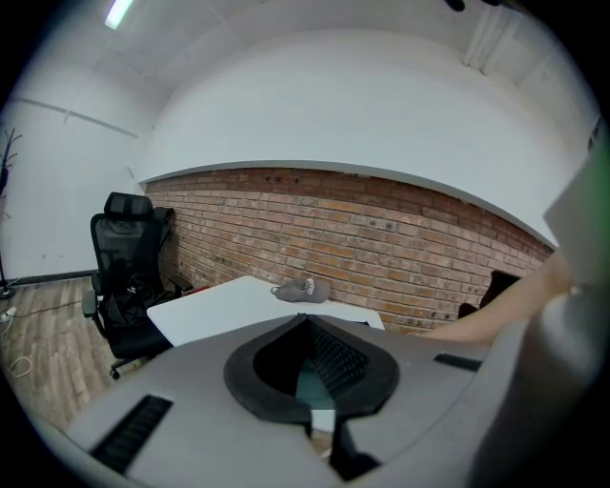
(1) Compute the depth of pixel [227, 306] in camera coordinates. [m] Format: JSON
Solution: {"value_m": 0.51}
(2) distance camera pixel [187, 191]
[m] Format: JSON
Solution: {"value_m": 1.07}
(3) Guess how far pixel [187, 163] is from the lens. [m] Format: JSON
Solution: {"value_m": 0.88}
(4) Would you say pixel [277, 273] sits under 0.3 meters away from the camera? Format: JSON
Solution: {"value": false}
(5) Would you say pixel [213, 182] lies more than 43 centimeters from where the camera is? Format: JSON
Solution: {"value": true}
